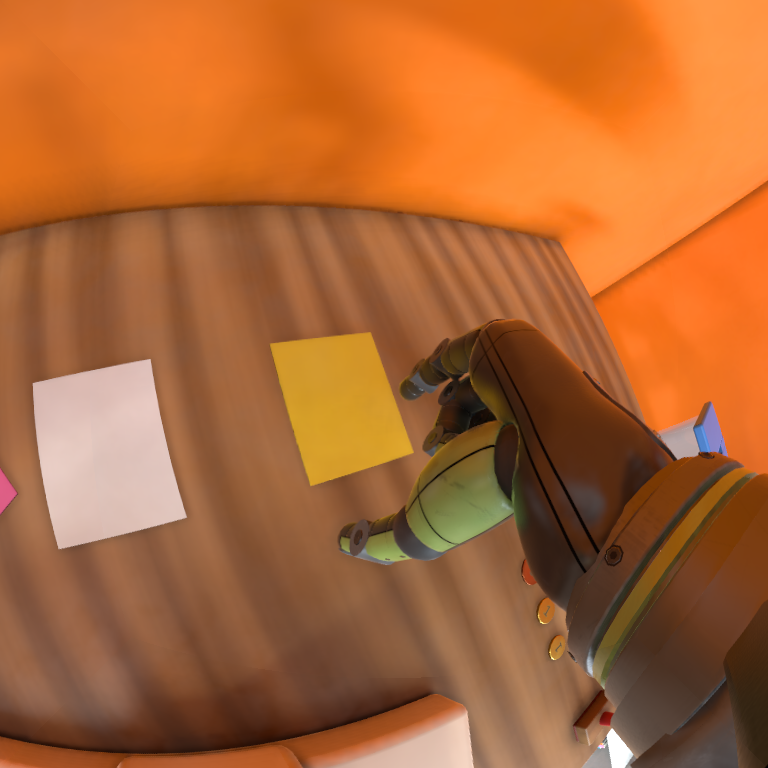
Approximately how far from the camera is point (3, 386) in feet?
0.431

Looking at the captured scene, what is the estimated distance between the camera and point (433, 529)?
10.7cm

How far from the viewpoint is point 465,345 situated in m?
0.153

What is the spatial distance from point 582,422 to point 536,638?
0.873 ft

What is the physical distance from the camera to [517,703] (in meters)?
0.206

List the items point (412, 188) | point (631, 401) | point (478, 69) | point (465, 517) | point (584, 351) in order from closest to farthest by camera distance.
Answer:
point (465, 517) → point (478, 69) → point (412, 188) → point (584, 351) → point (631, 401)

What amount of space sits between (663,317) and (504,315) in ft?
2.570

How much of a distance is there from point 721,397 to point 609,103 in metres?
0.859

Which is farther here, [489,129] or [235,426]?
[489,129]

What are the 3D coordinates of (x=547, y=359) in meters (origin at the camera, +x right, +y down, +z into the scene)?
(0.049, -0.007, 0.105)

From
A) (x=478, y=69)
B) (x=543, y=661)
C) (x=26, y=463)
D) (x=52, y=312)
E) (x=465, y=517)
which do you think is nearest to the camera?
(x=465, y=517)

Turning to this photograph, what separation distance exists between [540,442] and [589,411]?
0.047 ft

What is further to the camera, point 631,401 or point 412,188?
point 631,401

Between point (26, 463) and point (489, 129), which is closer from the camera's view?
point (26, 463)

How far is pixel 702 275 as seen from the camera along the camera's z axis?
68.7cm

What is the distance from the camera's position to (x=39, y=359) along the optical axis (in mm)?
148

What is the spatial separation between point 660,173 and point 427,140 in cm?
41.0

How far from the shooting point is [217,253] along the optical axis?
0.229 meters

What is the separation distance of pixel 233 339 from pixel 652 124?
19.10 inches

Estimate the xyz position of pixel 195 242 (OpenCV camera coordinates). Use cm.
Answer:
(-13.0, -9.8, 22.4)

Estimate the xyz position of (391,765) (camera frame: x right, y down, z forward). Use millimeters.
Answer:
(4, 203, 125)

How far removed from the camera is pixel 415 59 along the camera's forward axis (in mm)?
178

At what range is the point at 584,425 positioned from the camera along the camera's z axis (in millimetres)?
76
